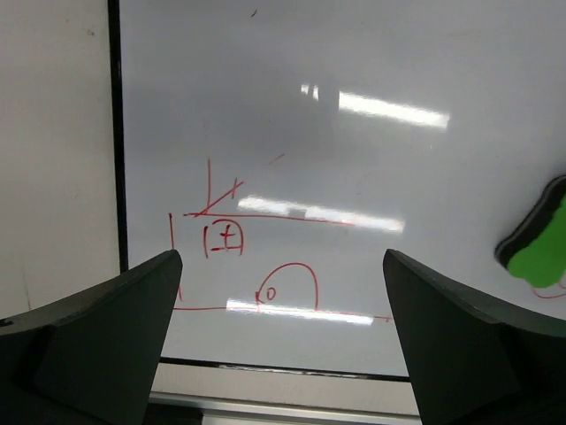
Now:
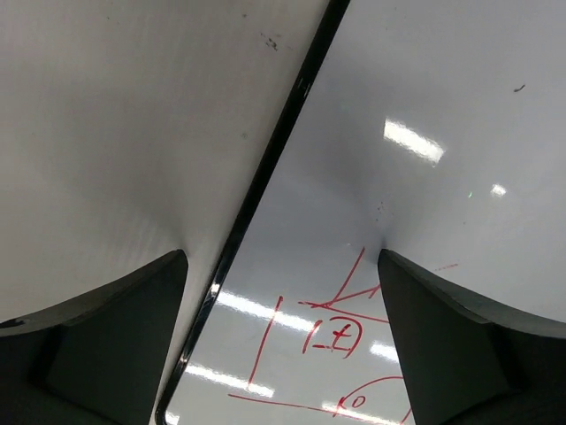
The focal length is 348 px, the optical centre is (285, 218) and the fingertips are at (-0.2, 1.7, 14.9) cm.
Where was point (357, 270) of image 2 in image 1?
[213, 177]
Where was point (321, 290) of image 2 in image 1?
[195, 201]
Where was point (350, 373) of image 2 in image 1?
[251, 267]
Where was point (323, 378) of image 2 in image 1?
[233, 277]
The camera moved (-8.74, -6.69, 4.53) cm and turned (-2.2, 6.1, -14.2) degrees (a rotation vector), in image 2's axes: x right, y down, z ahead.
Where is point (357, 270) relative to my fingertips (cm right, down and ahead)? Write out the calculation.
Match in image 1: (213, 177)
Lens distortion: small
With the camera's turn undone = (213, 177) rotated by (2.2, -6.1, 14.2) degrees = (188, 141)
Disparity in x = 188 - 357 = -169 px
Pixels from centre = 188 - 285 = -97 px
Depth = (focal length * move right - pixels from centre * move ahead) / disparity = (348 * (-8.74) - (-97) * 4.53) / (-169) = (-3041.52 - (-439.41)) / (-169) = -2602.11 / (-169) = 15.4 cm
Right of the camera = (x - centre x) * depth / focal length = (357 - 285) * 15.4 / 348 = 3.2 cm
Down from the camera = (y - centre y) * depth / focal length = (270 - 218) * 15.4 / 348 = 2.3 cm
From the fingertips = (right, down, depth) - fingertips = (3.2, 2.3, 15.4) - (-0.2, 1.7, 14.9) = (3.4, 0.6, 0.5) cm
Would the fingertips close on that exact spot? maybe
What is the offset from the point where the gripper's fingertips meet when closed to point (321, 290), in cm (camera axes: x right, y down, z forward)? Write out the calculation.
Match in image 1: (195, 201)
Lens distortion: small
With the camera's turn undone = (195, 201) rotated by (2.2, -6.1, 14.2) degrees = (163, 160)
Disparity in x = 163 - 321 = -158 px
Pixels from centre = 163 - 285 = -122 px
Depth = (focal length * move right - pixels from centre * move ahead) / disparity = (348 * (-8.74) - (-122) * 4.53) / (-158) = (-3041.52 - (-552.66)) / (-158) = -2488.86 / (-158) = 15.8 cm
Right of the camera = (x - centre x) * depth / focal length = (321 - 285) * 15.8 / 348 = 1.6 cm
Down from the camera = (y - centre y) * depth / focal length = (290 - 218) * 15.8 / 348 = 3.3 cm
From the fingertips = (right, down, depth) - fingertips = (1.6, 3.3, 15.8) - (-0.2, 1.7, 14.9) = (1.8, 1.6, 0.9) cm
Would the fingertips close on that exact spot? maybe
